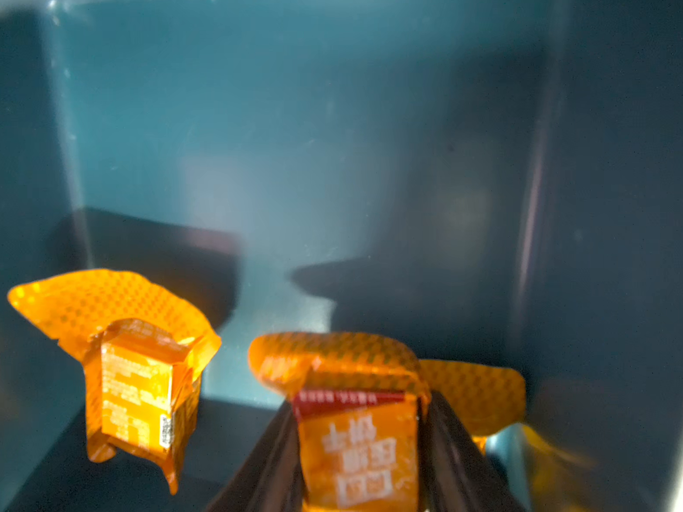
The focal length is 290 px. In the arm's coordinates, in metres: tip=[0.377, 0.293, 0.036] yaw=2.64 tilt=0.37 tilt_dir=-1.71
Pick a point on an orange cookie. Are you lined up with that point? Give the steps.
Orange cookie: pixel (355, 452)
Going straight down, the gripper lands at: (362, 413)
Gap right in the picture ≈ 0.001 m
Gap up in the picture ≈ 0.004 m
Picture right, in the arm's axes = (cos(yaw), sin(yaw)) = (cos(2.64), sin(2.64)) = (-0.877, 0.481)
Picture up, in the arm's axes = (-sin(yaw), cos(yaw)) = (-0.481, -0.877)
Move = gap right × picture right + gap up × picture up = 0.001 × (-0.877, 0.481) + 0.004 × (-0.481, -0.877) = (-0.003, -0.003) m
New position = tip + move = (0.377, 0.293) + (-0.003, -0.003) = (0.374, 0.290) m
Length of the move = √((-0.003)² + (-0.003)²) = 0.004 m
Lined up (within 0.02 m)? 0.004 < 0.02, so yes
